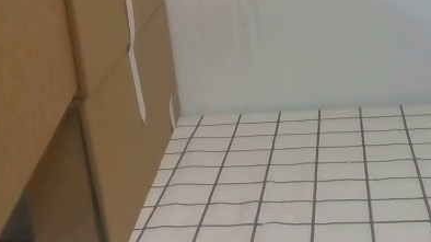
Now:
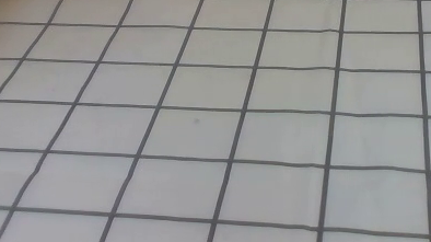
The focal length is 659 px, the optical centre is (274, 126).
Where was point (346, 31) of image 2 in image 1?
out of view
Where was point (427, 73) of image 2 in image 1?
out of view
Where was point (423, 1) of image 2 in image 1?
out of view
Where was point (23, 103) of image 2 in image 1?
out of view
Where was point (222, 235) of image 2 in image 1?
out of view
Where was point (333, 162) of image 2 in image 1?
out of view
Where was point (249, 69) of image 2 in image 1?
out of view
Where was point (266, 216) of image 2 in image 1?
out of view
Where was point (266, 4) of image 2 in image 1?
out of view
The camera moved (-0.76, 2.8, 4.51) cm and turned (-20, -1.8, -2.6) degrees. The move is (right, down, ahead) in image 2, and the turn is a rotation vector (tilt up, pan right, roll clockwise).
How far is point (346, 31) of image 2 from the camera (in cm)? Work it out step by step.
In image 1: out of view, so can't triangulate
Depth ≈ 41.2 cm
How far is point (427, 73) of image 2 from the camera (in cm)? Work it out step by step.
In image 1: out of view, so can't triangulate
Depth ≈ 37.4 cm
